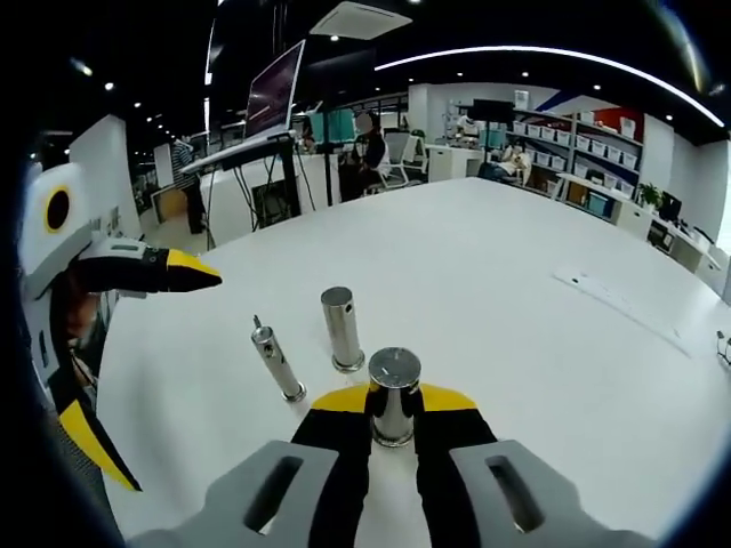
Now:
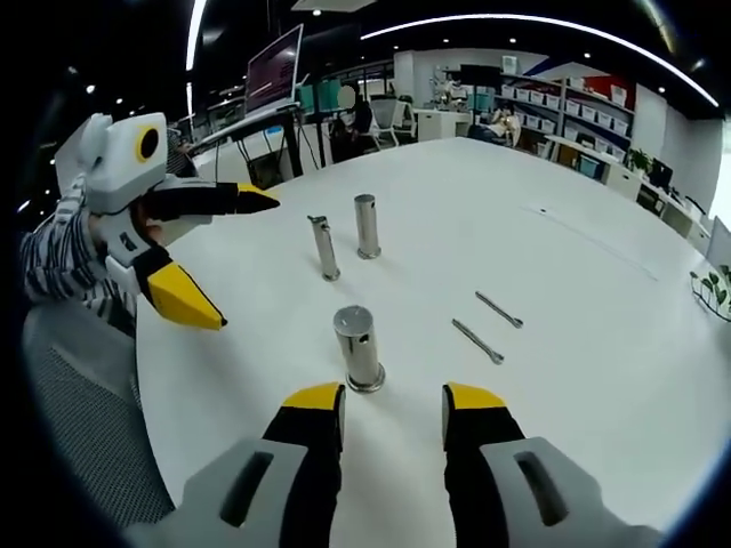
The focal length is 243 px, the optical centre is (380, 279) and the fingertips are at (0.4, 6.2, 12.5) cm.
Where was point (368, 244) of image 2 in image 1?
[346, 352]
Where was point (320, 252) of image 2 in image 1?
[273, 373]
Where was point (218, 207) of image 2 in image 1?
[148, 283]
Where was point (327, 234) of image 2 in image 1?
[277, 356]
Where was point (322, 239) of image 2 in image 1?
[273, 361]
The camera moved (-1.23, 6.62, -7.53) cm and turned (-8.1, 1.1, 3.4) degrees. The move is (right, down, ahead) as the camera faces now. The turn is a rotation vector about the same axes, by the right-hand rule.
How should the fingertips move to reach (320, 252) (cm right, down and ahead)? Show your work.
Match in image 1: (273, 373)
Lens distortion: too large to triangulate
Depth: about 21.3 cm
Right of the camera = (x - centre x) * depth / focal length = (320 - 380) * 21.3 / 243 = -5.3 cm
Down from the camera = (y - centre y) * depth / focal length = (252 - 279) * 21.3 / 243 = -2.4 cm
From the fingertips = (right, down, depth) - fingertips = (-5.3, -2.4, 21.3) - (0.4, 6.2, 12.5) = (-5.7, -8.6, 8.8) cm
If I closed now, would that point be between the fingertips? no
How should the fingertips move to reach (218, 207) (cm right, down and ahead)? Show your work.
Match in image 1: (148, 283)
Lens distortion: too large to triangulate
Depth: about 18.2 cm
Right of the camera: about -15.1 cm
Down from the camera: about -6.7 cm
From the fingertips = (right, down, depth) - fingertips = (-15.1, -6.7, 18.2) - (0.4, 6.2, 12.5) = (-15.5, -12.9, 5.7) cm
If I closed now, would that point be between the fingertips? no
